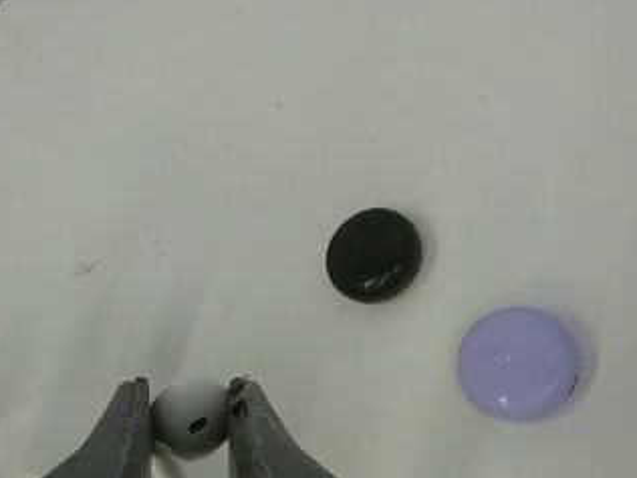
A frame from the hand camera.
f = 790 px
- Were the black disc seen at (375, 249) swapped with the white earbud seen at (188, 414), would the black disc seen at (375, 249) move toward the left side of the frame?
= yes
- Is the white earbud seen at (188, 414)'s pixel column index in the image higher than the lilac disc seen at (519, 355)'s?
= no
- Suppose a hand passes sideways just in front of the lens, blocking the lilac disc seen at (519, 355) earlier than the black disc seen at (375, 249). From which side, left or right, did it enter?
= right
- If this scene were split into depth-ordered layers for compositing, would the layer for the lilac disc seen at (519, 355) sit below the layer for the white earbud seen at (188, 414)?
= yes
